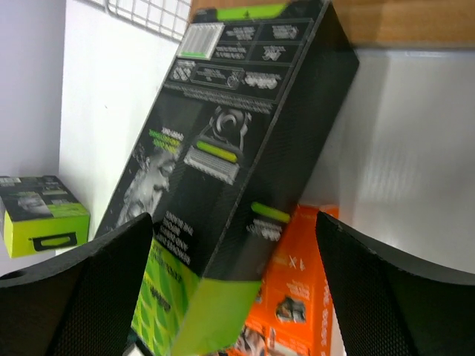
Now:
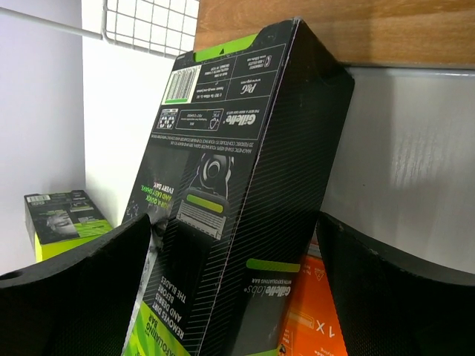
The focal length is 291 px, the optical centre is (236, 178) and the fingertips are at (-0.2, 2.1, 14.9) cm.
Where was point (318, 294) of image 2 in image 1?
[297, 236]
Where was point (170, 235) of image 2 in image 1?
[176, 177]
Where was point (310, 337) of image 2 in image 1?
[284, 272]
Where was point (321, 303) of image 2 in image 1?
[298, 243]
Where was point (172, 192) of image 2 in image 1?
[181, 138]
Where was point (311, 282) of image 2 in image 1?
[293, 226]
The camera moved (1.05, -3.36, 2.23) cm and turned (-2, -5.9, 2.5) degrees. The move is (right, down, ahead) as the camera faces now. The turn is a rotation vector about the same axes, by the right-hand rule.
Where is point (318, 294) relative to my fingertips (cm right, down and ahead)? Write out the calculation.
Match in image 1: (297, 236)
Lens distortion: small
Corrected for the turn = (297, 236) rotated by (2, 5.9, -2.5) degrees = (331, 224)
Parallax in y = 224 - 294 = -70 px
Pixels from centre = 224 - 178 = 46 px
Depth = (focal length * move down - pixels from centre * move ahead) / parallax = (291 * (-3.36) - 46 * 2.23) / (-70) = (-977.76 - 102.58) / (-70) = -1080.34 / (-70) = 15.4 cm
Right of the camera = (x - centre x) * depth / focal length = (318 - 236) * 15.4 / 291 = 4.3 cm
Down from the camera = (y - centre y) * depth / focal length = (294 - 178) * 15.4 / 291 = 6.1 cm
From the fingertips = (right, down, depth) - fingertips = (4.3, 6.1, 15.4) - (-0.2, 2.1, 14.9) = (4.5, 4.0, 0.5) cm
Between the fingers? no
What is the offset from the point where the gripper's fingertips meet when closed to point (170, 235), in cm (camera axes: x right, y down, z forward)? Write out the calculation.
Match in image 1: (176, 177)
Lens distortion: small
Corrected for the turn = (176, 177) rotated by (2, 5.9, -2.5) degrees = (206, 169)
Parallax in y = 169 - 235 = -66 px
Pixels from centre = 169 - 178 = -9 px
Depth = (focal length * move down - pixels from centre * move ahead) / parallax = (291 * (-3.36) - (-9) * 2.23) / (-66) = (-977.76 - (-20.07)) / (-66) = -957.69 / (-66) = 14.5 cm
Right of the camera = (x - centre x) * depth / focal length = (170 - 236) * 14.5 / 291 = -3.3 cm
Down from the camera = (y - centre y) * depth / focal length = (235 - 178) * 14.5 / 291 = 2.8 cm
From the fingertips = (right, down, depth) - fingertips = (-3.3, 2.8, 14.5) - (-0.2, 2.1, 14.9) = (-3.1, 0.7, -0.4) cm
Between the fingers? maybe
